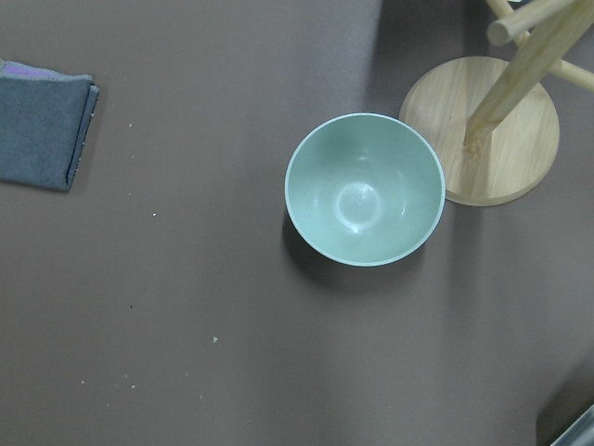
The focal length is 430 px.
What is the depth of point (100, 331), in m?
0.41
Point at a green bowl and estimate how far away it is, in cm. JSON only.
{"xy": [366, 185], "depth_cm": 41.0}
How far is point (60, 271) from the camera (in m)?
0.43
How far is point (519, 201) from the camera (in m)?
0.41
